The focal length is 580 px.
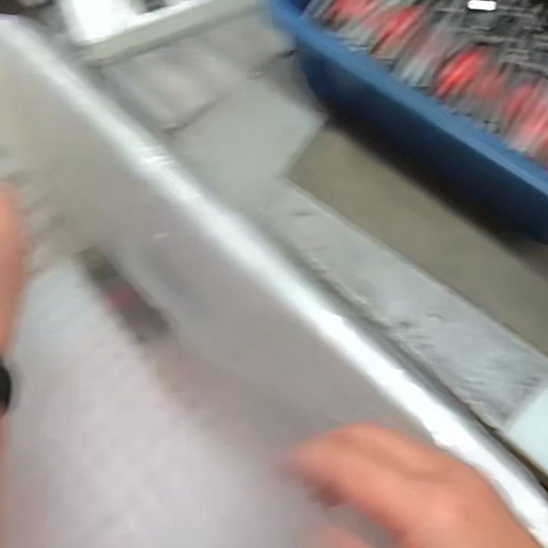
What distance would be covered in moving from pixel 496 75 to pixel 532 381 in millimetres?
208

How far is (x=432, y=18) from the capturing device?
0.410 meters

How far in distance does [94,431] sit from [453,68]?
429 mm

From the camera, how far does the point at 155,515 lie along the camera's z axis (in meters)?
0.501

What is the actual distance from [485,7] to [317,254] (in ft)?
0.693

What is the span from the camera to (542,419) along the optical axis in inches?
13.63

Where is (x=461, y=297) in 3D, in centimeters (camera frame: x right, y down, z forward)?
(13.2, 1.7, 39.3)

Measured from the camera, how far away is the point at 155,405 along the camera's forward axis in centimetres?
54.1

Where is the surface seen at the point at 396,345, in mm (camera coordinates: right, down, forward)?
(83, 48, 380)

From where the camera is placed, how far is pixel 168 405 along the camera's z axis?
0.538 m

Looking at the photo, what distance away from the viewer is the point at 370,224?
425 millimetres

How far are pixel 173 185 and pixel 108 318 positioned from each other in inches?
11.13

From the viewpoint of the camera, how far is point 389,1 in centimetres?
42.4

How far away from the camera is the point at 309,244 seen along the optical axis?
41.9cm

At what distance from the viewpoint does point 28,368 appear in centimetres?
56.3

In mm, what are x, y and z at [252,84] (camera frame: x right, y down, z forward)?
(-15, -157, 481)

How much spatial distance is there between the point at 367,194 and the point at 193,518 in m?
0.304

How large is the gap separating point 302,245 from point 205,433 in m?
0.207
